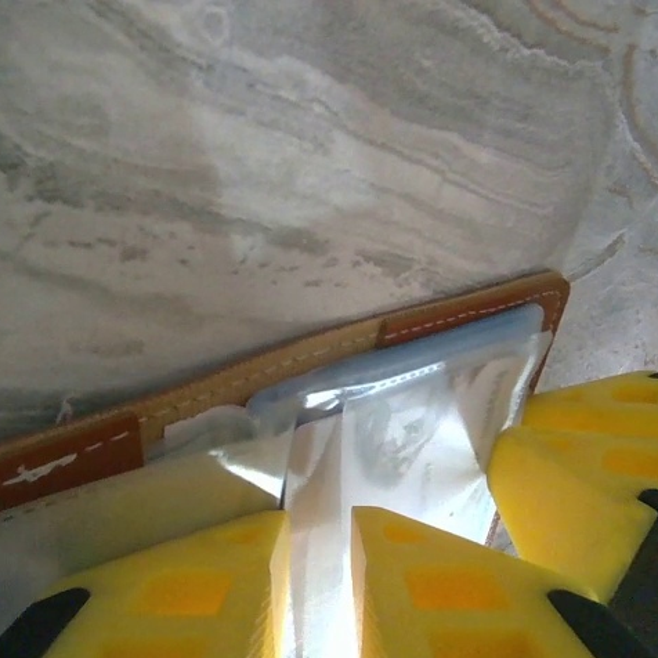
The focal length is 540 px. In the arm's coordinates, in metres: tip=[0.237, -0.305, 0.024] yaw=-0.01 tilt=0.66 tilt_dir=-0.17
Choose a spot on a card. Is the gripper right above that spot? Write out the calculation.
Card: at (402, 433)
Where the gripper would land: (310, 529)
Error right in the picture: about 0.022 m
Error up in the picture: about 0.010 m
Picture right, in the arm's axes = (cos(yaw), sin(yaw)) = (cos(-0.01), sin(-0.01)) = (1.000, -0.010)
Picture up, in the arm's axes = (-sin(yaw), cos(yaw)) = (0.010, 1.000)
Move = error right * picture right + error up * picture up = 0.022 * (1.000, -0.010) + 0.010 * (0.010, 1.000) = (0.022, 0.010) m
Goal = tip + move = (0.237, -0.305) + (0.022, 0.010) = (0.259, -0.295) m
Length of the move = sqrt(0.022^2 + 0.010^2) = 0.024 m
Lined up (within 0.02 m)? 0.024 >= 0.02, so no
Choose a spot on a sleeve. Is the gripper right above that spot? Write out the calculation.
Sleeve: at (324, 458)
Where the gripper would land: (310, 529)
Error right in the picture: about 0.004 m
Error up in the picture: about 0.013 m
Picture right, in the arm's axes = (cos(yaw), sin(yaw)) = (cos(-0.01), sin(-0.01)) = (1.000, -0.010)
Picture up, in the arm's axes = (-sin(yaw), cos(yaw)) = (0.010, 1.000)
Move = error right * picture right + error up * picture up = 0.004 * (1.000, -0.010) + 0.013 * (0.010, 1.000) = (0.004, 0.013) m
Goal = tip + move = (0.237, -0.305) + (0.004, 0.013) = (0.241, -0.292) m
Length of the move = sqrt(0.004^2 + 0.013^2) = 0.014 m
Lined up (within 0.02 m)? 0.014 < 0.02, so yes
